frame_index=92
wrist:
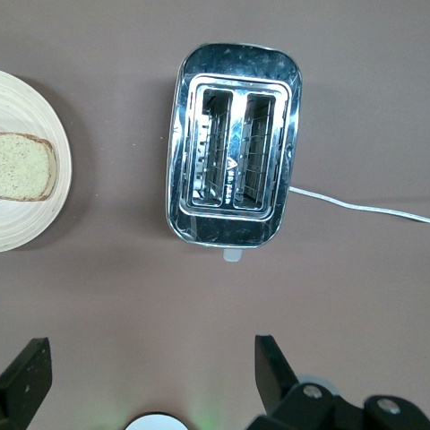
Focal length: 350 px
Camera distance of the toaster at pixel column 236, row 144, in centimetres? 42.5
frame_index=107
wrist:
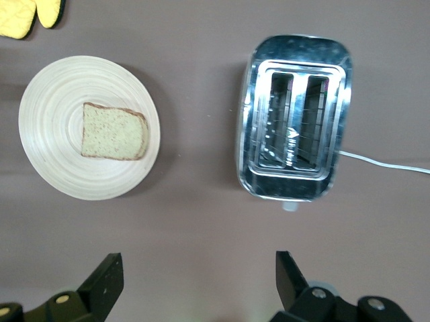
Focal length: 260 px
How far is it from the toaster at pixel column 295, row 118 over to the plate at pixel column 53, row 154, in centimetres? 52.0
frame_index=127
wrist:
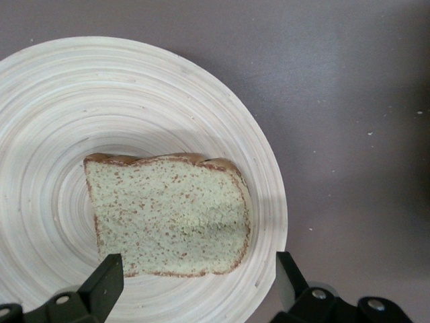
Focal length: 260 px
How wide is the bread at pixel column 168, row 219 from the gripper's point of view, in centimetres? 14.2
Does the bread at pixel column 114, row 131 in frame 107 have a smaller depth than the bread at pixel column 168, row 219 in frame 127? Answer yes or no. no
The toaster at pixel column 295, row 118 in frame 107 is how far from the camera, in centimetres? 38.8
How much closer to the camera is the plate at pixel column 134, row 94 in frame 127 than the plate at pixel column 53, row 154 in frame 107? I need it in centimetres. 36.5
